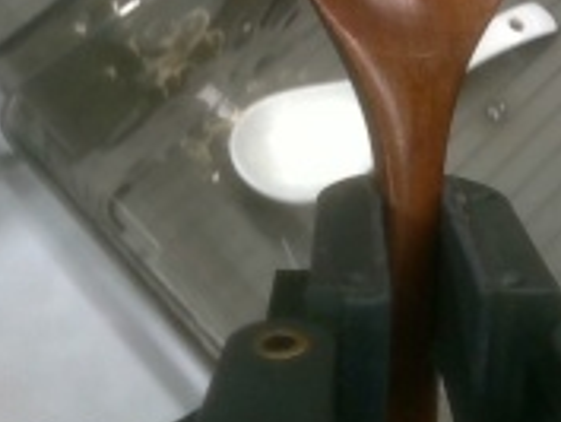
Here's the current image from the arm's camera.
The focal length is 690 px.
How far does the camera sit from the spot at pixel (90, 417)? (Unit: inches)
9.1 in.
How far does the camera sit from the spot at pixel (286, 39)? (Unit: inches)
10.3 in.
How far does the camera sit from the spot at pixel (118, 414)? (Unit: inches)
9.0 in.
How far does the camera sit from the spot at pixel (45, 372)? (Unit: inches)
9.3 in.
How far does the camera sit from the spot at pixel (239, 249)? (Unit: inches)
9.5 in.
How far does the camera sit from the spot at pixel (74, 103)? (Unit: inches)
8.3 in.
